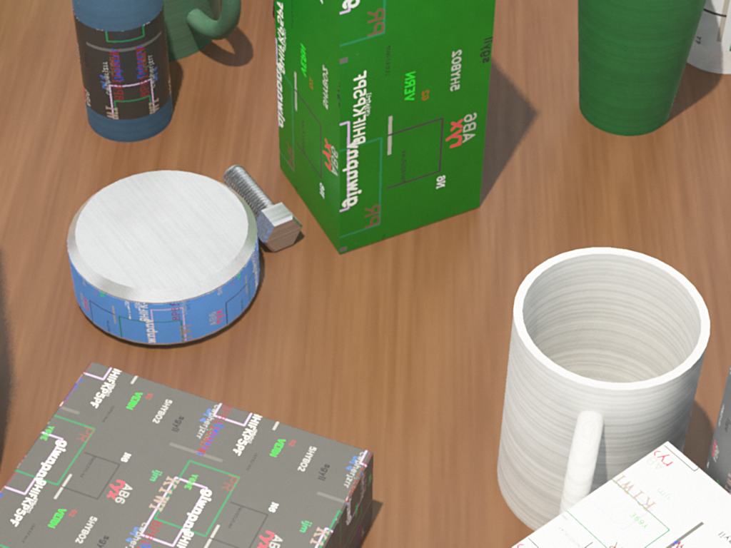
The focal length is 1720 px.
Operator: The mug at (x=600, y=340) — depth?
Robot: 0.710 metres
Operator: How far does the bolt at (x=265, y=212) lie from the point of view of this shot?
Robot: 0.803 metres
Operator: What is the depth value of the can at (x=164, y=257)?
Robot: 0.758 metres
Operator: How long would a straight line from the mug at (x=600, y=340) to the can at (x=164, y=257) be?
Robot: 0.195 metres
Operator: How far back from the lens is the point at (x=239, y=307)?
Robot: 0.773 metres
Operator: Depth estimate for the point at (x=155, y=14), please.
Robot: 0.823 metres
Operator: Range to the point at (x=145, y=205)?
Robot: 0.782 metres
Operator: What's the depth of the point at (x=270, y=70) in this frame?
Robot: 0.907 metres
